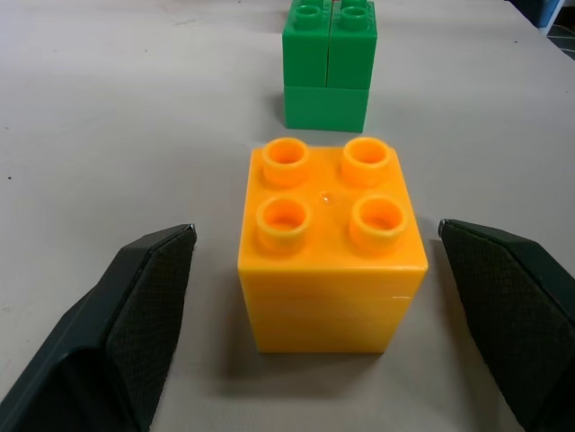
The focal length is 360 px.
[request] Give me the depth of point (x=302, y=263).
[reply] 2.4 inches
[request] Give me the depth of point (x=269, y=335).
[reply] 2.9 inches
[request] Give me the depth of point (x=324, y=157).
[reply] 3.2 inches
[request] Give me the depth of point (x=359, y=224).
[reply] 2.5 inches
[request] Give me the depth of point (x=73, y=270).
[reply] 3.9 inches
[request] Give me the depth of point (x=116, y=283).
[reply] 2.5 inches
